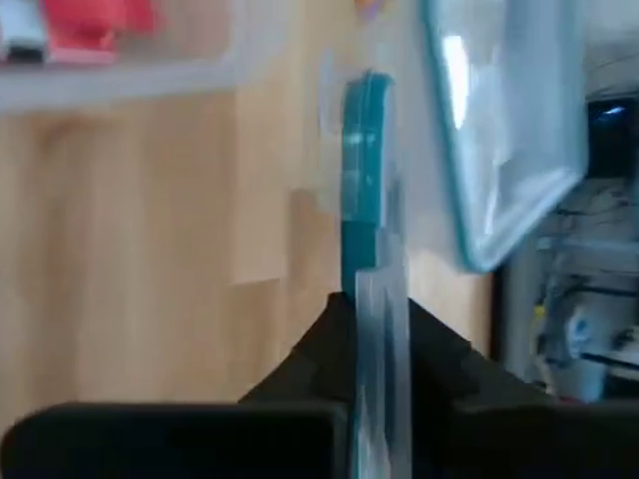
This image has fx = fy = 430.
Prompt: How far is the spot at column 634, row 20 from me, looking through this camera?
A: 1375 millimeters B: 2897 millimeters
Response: B

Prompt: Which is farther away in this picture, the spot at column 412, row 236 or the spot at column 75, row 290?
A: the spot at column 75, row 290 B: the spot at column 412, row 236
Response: B

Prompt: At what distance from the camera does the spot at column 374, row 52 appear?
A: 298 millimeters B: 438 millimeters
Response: A

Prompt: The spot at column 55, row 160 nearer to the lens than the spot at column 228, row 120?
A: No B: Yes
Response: B

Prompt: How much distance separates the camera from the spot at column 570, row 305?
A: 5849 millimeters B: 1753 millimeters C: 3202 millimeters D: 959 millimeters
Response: C

